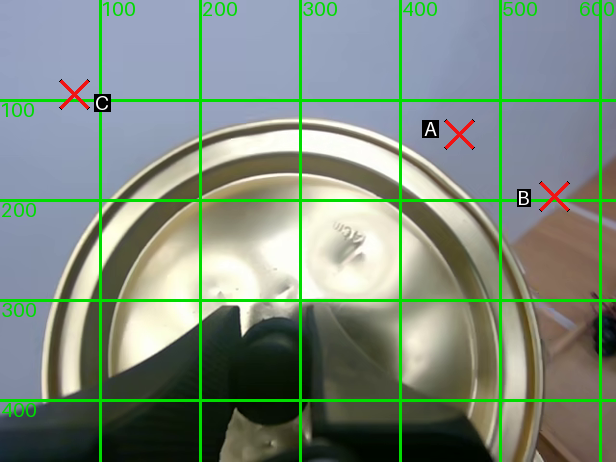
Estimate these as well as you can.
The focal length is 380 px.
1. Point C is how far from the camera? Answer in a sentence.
It's 8.9 inches away.
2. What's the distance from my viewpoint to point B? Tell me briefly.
Somewhere near 21.7 inches.
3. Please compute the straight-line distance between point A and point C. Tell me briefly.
approx 14.0 inches
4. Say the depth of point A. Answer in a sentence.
It's 16.1 inches away.
